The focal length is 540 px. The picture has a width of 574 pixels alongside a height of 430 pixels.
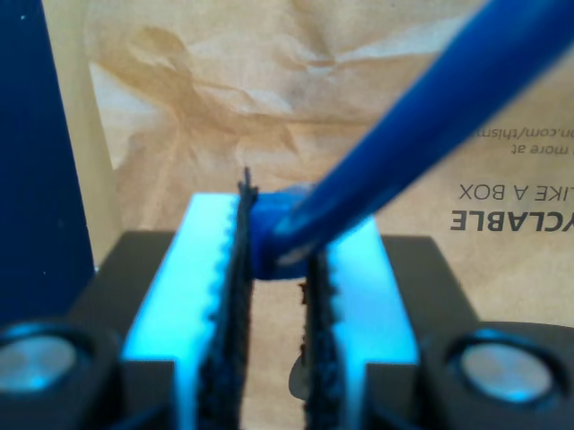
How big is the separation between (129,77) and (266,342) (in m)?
0.161

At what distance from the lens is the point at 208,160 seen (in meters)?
0.270

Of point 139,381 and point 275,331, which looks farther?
point 275,331

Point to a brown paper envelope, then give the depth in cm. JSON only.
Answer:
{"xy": [225, 90], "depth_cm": 25.1}

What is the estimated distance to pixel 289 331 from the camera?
1.012 ft

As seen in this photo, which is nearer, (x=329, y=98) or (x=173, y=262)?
(x=173, y=262)

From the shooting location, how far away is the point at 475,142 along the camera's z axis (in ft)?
0.835

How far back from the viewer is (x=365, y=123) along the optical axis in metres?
0.249

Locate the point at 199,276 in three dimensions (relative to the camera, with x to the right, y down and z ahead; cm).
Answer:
(-1.4, 1.0, 8.2)

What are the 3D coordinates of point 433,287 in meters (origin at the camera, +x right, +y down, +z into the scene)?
(0.021, 0.011, 0.082)

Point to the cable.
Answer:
(421, 117)

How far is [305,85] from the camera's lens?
24.6 cm

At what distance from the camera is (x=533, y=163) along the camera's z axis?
0.836 feet

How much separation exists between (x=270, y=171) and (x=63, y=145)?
118 mm

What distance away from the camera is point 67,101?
28.5 cm

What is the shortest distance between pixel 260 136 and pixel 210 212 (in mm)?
164

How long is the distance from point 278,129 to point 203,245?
0.572 feet

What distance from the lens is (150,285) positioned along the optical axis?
80 millimetres
